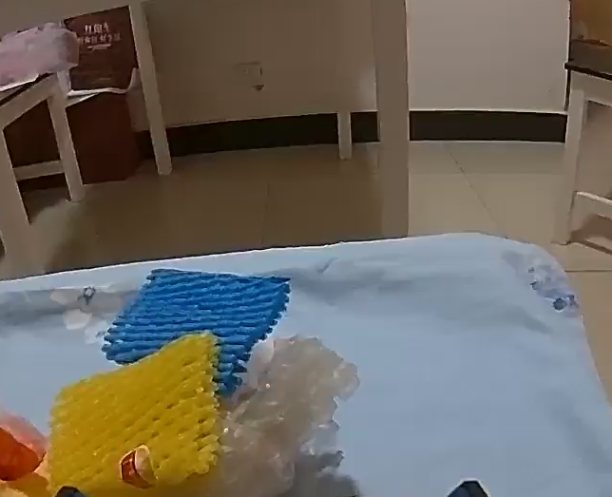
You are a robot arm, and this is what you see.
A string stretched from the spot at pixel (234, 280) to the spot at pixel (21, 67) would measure 151.0 cm.
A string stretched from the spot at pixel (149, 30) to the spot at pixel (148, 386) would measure 182.7 cm.
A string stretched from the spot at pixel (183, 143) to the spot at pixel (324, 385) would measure 186.7 cm.
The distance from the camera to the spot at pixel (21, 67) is 144.9 cm.
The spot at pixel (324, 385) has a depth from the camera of 20.6 cm.
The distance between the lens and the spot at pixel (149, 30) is 180.1 cm.
